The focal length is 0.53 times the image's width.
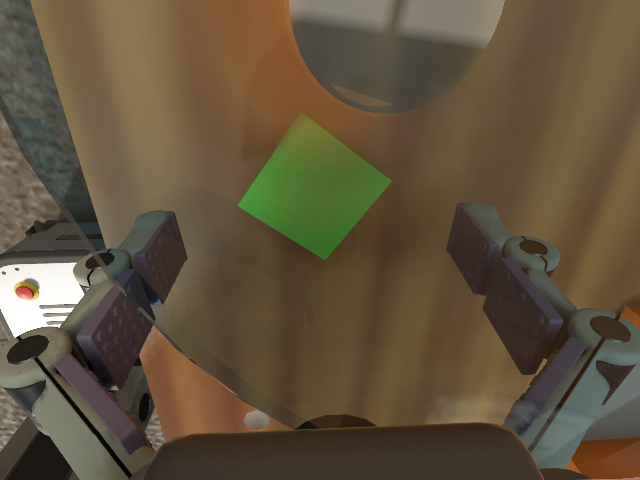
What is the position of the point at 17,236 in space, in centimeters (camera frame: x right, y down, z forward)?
(-80.9, -0.9, 94.7)

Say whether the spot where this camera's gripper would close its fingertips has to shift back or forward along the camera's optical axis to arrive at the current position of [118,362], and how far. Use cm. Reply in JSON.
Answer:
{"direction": "back", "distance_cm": 4.6}

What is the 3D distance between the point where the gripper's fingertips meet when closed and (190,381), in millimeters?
127

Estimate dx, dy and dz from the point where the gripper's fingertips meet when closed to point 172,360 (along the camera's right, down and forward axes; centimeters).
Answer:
(-8.0, 7.0, 5.4)

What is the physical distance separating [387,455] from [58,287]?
907 millimetres

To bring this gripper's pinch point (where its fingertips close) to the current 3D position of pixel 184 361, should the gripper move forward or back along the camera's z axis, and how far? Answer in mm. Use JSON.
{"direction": "forward", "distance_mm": 55}

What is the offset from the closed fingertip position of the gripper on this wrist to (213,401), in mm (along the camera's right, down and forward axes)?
(-62, 100, 70)

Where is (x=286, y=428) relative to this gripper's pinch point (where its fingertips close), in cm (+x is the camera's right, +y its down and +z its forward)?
(-2.0, 12.4, 8.5)

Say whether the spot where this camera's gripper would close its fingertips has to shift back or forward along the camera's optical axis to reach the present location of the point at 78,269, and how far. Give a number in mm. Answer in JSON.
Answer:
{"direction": "back", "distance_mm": 37}

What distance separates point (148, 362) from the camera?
0.19m

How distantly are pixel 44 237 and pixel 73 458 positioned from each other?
2.955 feet

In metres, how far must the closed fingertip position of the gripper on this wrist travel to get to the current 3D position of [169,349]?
0.11

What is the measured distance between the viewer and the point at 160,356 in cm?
19.2

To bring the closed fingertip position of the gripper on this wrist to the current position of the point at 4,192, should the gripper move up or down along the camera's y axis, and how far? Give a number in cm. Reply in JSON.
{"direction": "up", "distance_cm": 11.6}

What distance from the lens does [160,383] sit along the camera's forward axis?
0.659 ft

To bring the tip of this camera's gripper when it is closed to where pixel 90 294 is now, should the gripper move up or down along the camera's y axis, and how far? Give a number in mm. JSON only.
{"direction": "down", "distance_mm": 19}

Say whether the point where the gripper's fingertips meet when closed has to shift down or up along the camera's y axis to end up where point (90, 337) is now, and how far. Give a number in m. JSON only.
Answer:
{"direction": "down", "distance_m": 0.027}

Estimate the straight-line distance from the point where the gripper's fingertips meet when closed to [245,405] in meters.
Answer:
0.13

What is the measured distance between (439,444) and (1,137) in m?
1.14

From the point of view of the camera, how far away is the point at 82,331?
8.5cm
